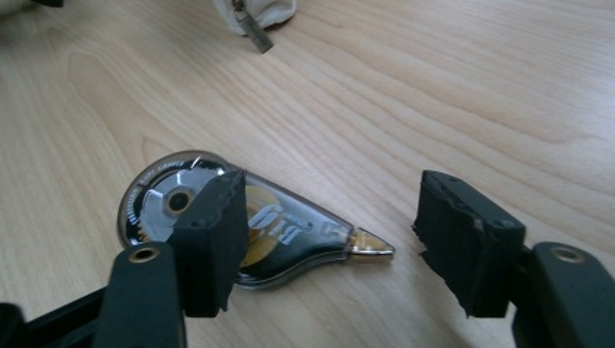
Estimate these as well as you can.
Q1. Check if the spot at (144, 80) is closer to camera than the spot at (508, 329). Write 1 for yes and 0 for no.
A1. 0

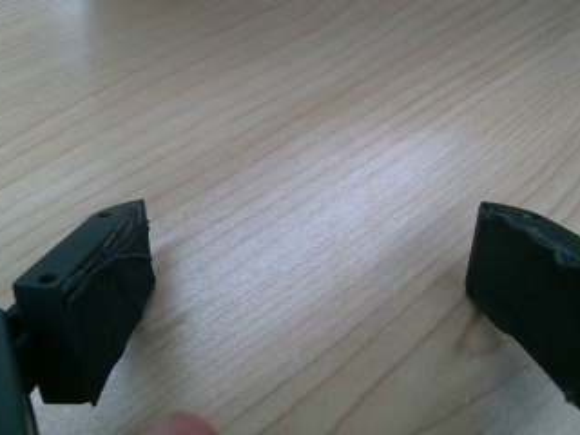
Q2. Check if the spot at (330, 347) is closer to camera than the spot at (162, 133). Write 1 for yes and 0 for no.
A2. 1

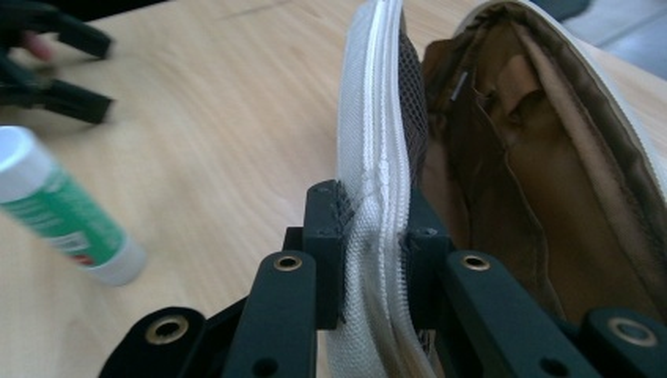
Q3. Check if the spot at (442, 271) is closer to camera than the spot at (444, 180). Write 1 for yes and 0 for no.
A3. 1

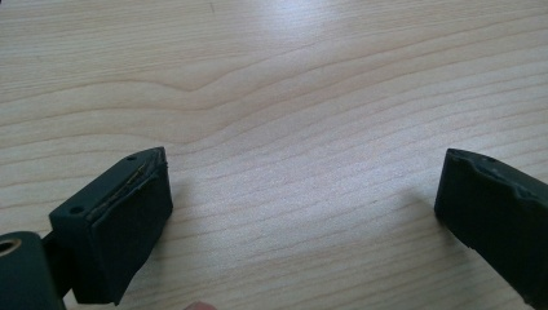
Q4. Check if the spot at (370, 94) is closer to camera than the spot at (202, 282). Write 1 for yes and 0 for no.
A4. 0

